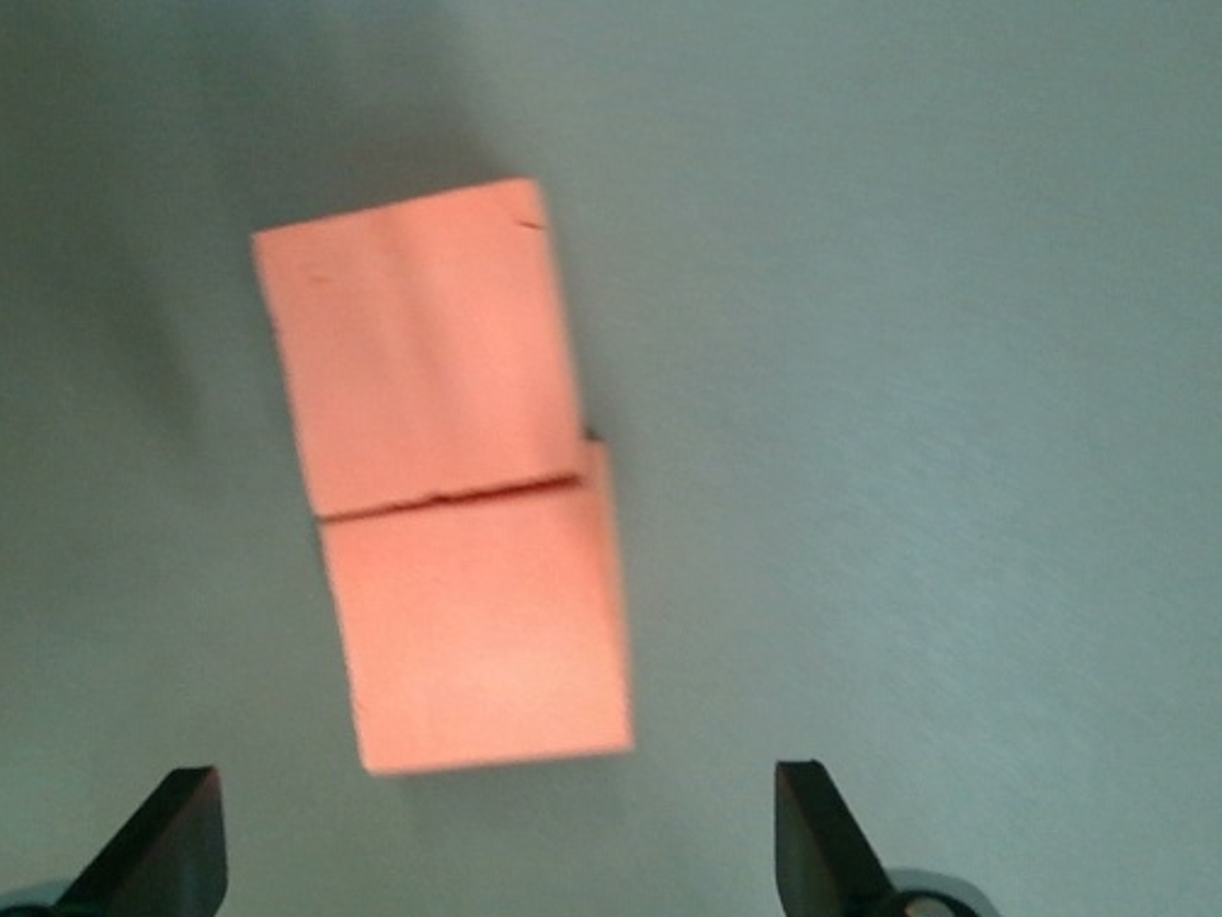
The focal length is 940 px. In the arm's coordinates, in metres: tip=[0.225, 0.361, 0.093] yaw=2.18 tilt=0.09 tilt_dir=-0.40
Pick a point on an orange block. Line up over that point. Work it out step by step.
Orange block: at (415, 309)
Where the gripper would land: (525, 679)
Gap right in the image ≈ -0.021 m
Gap up in the image ≈ 0.080 m
Image right, in the arm's axes = (cos(yaw), sin(yaw)) = (cos(2.18), sin(2.18)) = (-0.572, 0.820)
Image up, in the arm's axes = (-sin(yaw), cos(yaw)) = (-0.820, -0.572)
Move = gap right · image right + gap up · image up = -0.021 · (-0.572, 0.820) + 0.080 · (-0.820, -0.572) = (-0.054, -0.063) m
Goal = tip + move = (0.225, 0.361) + (-0.054, -0.063) = (0.171, 0.298) m
Length of the move = √((-0.054)² + (-0.063)²) = 0.083 m
Lined up before moving (within 0.02 m)? 0.083 ≥ 0.02, so no
